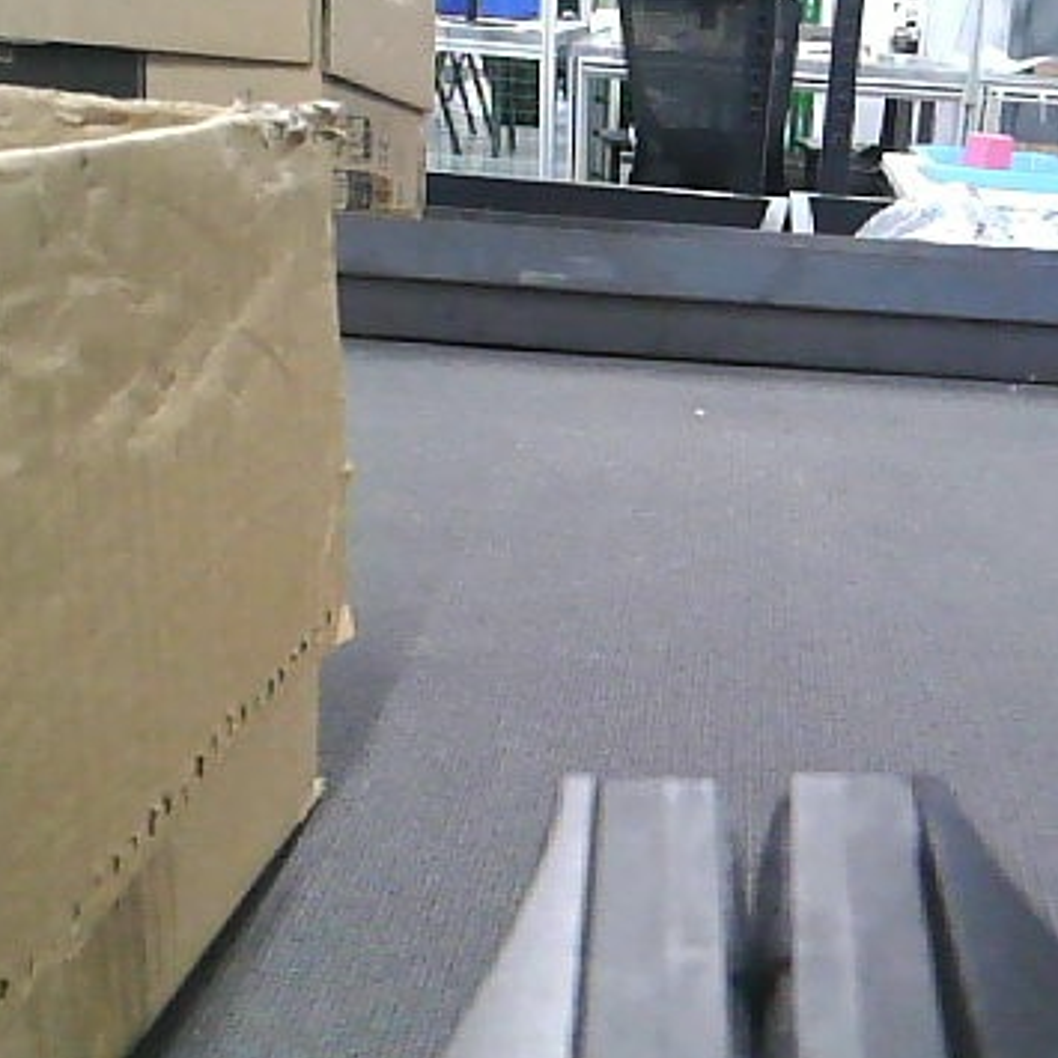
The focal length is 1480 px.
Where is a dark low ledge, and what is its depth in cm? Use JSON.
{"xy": [990, 311], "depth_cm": 96.6}
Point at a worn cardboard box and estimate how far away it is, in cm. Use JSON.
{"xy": [52, 594], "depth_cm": 26.0}
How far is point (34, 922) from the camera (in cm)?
26.4
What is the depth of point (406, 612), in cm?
56.7
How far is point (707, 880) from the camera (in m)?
0.10
